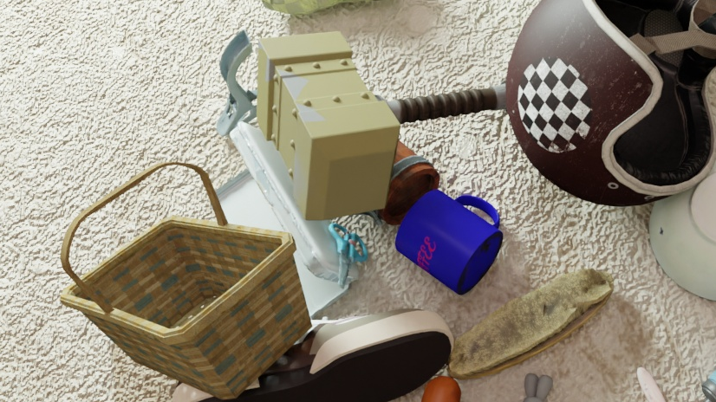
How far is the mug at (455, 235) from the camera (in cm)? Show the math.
Edges: (412, 205), (493, 263)
True span across the line of sight ≈ 10.6 cm
Span in pixels = √((493 - 412)² + (263 - 205)²) = 100 px
Focal length ≈ 800 px
Distance = focal length · true span / span in pixels = 800 · 10.6 / 100 = 84.8 cm
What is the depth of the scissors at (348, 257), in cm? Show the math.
Edges: (333, 222), (345, 286)
True span across the line of sight ≈ 6.9 cm
Span in pixels = √((345 - 333)² + (286 - 222)²) = 65 px
Distance = focal length · true span / span in pixels = 800 · 6.9 / 65 = 84.9 cm
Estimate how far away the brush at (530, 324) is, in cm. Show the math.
Edges: (448, 367), (612, 280)
True span across the line of sight ≈ 18.9 cm
Span in pixels = √((612 - 448)² + (367 - 280)²) = 186 px
Distance = focal length · true span / span in pixels = 800 · 18.9 / 186 = 81.3 cm
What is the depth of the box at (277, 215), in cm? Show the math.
Edges: (229, 132), (344, 292)
True span across the line of sight ≈ 21.5 cm
Span in pixels = √((344 - 229)² + (292 - 132)²) = 197 px
Distance = focal length · true span / span in pixels = 800 · 21.5 / 197 = 87.3 cm
